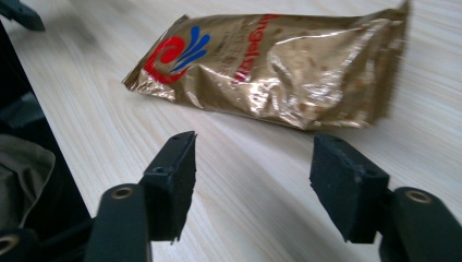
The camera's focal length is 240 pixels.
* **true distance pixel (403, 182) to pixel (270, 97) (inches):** 3
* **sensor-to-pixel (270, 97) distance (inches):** 6
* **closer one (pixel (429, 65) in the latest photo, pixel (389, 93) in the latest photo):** pixel (389, 93) in the latest photo
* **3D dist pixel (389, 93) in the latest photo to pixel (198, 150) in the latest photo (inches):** 5
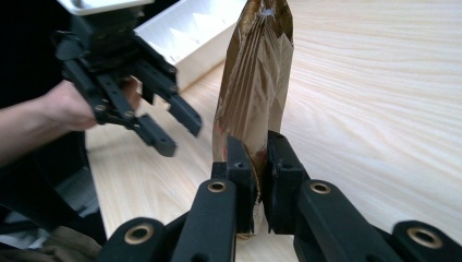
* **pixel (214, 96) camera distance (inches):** 14
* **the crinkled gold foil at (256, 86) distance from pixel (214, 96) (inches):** 11
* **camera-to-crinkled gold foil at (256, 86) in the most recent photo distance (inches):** 3
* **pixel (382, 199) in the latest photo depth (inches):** 7
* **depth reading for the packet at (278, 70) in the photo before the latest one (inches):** 6
